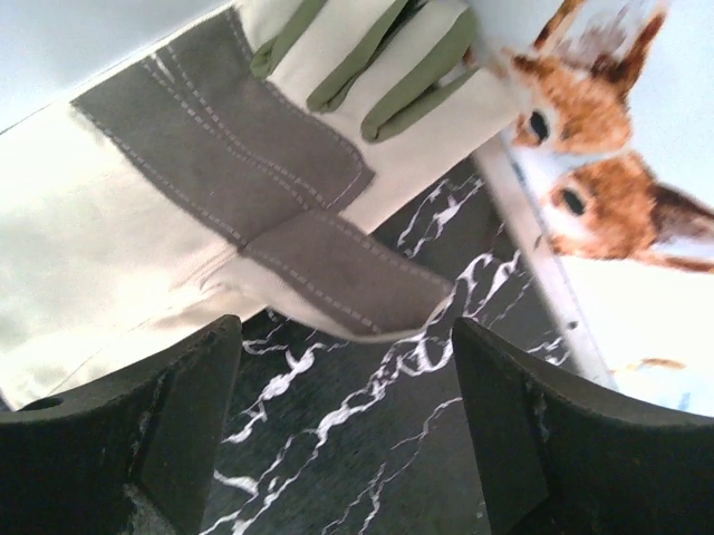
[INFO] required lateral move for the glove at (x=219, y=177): left
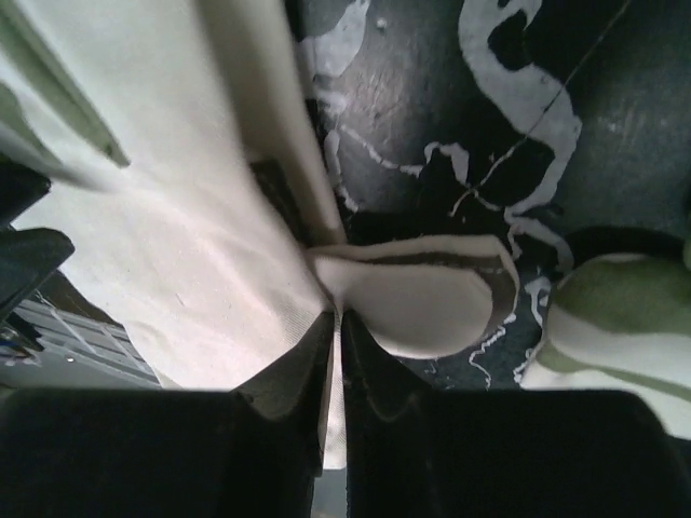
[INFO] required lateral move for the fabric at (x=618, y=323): right
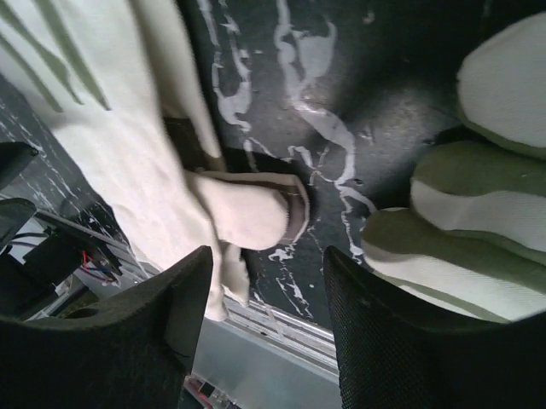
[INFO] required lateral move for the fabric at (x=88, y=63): left
